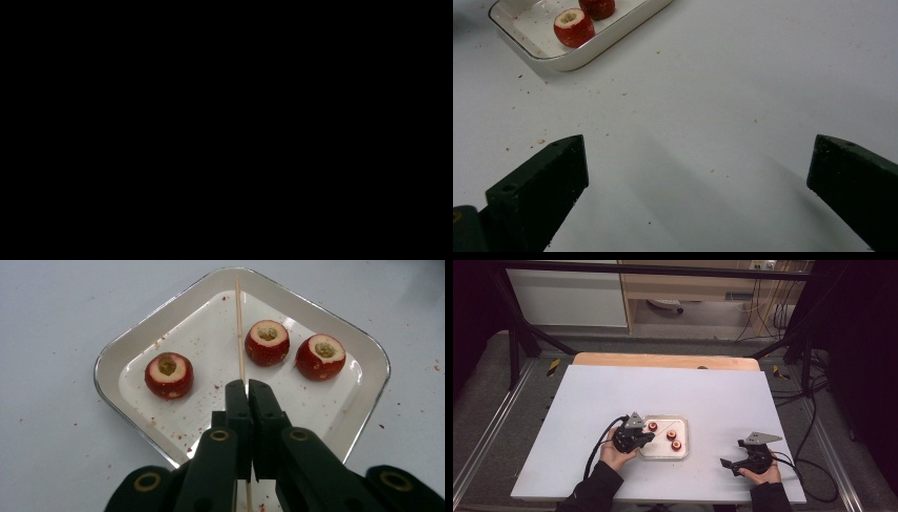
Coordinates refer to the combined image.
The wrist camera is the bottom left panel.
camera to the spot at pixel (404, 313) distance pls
20.2 cm
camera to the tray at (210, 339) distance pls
17.0 cm
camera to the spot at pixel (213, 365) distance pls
15.9 cm
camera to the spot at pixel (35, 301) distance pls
18.1 cm
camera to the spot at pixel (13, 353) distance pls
15.7 cm
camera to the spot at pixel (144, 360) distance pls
15.8 cm
